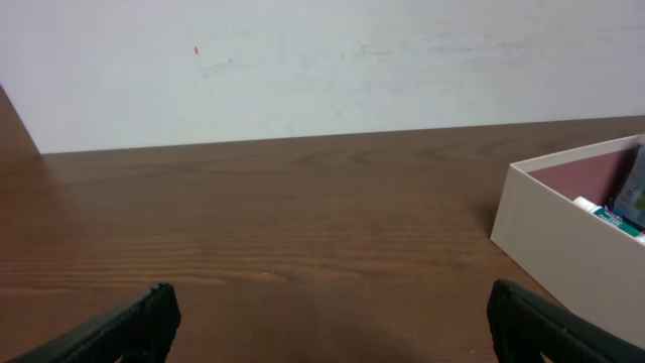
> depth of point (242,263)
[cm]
Looks like 34.7 centimeters.
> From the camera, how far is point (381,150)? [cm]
54.9 centimeters, roughly.
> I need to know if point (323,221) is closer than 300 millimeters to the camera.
no
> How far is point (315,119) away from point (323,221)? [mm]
approx 260 millimeters
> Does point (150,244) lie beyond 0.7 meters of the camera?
no
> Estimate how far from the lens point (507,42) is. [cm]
That's 53.0 centimeters.
